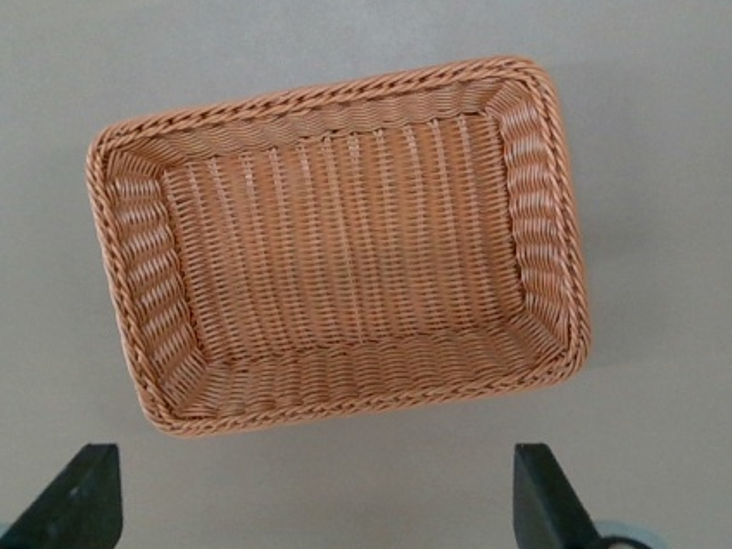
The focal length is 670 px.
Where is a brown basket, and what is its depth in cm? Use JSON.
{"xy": [346, 249], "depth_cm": 54.3}
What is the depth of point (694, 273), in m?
0.54
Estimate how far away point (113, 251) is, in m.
0.49
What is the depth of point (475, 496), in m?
0.57
